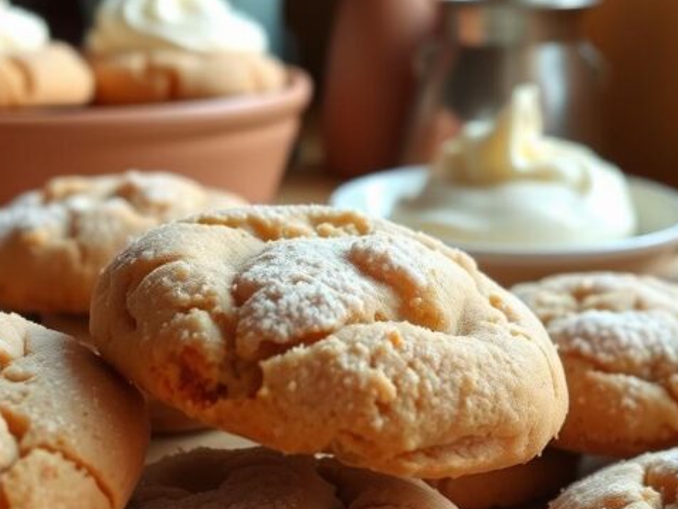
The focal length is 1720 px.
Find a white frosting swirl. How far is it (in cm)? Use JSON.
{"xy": [519, 187], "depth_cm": 45.3}
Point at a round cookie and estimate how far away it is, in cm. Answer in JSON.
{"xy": [334, 342], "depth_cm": 29.9}
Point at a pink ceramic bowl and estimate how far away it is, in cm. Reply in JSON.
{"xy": [40, 149], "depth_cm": 47.5}
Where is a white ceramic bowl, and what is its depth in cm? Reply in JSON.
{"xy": [539, 263], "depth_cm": 42.6}
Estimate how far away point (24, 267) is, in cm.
39.0
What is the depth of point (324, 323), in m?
0.301
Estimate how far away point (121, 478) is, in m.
0.297
